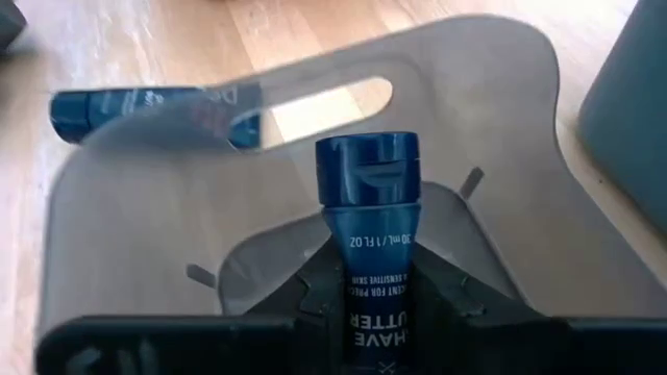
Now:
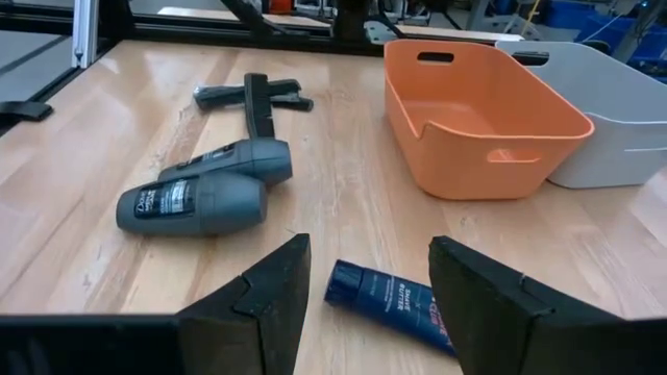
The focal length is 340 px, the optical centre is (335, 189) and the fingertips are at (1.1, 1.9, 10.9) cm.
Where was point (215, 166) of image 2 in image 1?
out of view
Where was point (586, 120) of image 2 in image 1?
out of view
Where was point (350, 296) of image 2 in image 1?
[81, 122]
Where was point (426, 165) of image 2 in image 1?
out of view
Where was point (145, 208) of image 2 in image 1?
out of view
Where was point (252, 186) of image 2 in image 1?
out of view
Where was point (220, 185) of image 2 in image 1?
out of view
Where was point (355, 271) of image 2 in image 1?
[78, 96]
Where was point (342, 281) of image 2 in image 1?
[64, 111]
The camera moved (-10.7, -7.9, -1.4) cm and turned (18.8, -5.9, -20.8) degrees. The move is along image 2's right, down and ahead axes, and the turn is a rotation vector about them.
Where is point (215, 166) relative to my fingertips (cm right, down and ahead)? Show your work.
Same point in image 1: out of view, so can't triangulate
Depth ≈ 26.0 cm
Right of the camera = (x − centre x) × depth ÷ focal length = (215 − 335) × 26.0 ÷ 340 = -9.2 cm
Down from the camera = (y − centre y) × depth ÷ focal length = (166 − 189) × 26.0 ÷ 340 = -1.8 cm
Offset = (right, down, depth) − fingertips = (-9.2, -1.8, 26.0) − (1.1, 1.9, 10.9) = (-10.3, -3.7, 15.1) cm
Would closing now pinch that exact spot? no
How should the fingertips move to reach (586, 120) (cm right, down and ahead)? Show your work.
Same point in image 1: out of view, so can't triangulate
Depth ≈ 27.3 cm
Right of the camera ≈ 20.5 cm
Down from the camera ≈ -5.6 cm
Offset = (right, down, depth) − fingertips = (20.5, -5.6, 27.3) − (1.1, 1.9, 10.9) = (19.4, -7.5, 16.4) cm
Would closing now pinch that exact spot? no
